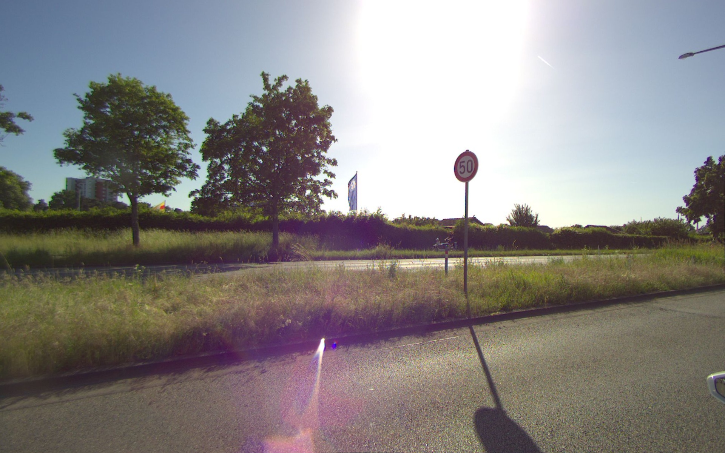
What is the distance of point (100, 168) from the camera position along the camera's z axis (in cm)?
2384

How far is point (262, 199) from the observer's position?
2824 cm

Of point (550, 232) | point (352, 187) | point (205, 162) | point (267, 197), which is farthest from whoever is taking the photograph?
point (550, 232)

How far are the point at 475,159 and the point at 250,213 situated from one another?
27.8 m

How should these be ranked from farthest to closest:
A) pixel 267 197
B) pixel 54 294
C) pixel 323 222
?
1. pixel 323 222
2. pixel 267 197
3. pixel 54 294

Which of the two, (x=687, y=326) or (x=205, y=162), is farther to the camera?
(x=205, y=162)

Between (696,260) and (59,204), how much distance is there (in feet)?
137

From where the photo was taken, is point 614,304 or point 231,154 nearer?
point 614,304

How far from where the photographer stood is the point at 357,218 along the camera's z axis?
3292cm

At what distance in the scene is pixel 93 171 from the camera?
23.6 m

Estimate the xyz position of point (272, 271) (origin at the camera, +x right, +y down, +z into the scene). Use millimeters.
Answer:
(-2059, 903, 8225)

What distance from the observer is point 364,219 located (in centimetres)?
3266

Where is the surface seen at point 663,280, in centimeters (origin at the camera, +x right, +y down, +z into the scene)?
(854, 142, 1064)

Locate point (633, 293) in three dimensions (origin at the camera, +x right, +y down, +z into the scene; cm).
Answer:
(667, 153, 924)

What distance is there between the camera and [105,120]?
19.8 meters

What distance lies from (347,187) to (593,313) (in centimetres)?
3573

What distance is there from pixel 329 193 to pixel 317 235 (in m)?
6.79

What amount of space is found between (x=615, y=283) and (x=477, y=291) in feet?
13.9

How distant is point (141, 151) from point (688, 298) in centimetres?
2466

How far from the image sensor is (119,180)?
23.1 m

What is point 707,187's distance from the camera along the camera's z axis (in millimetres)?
57851

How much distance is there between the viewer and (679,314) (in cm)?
714

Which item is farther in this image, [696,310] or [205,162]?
[205,162]
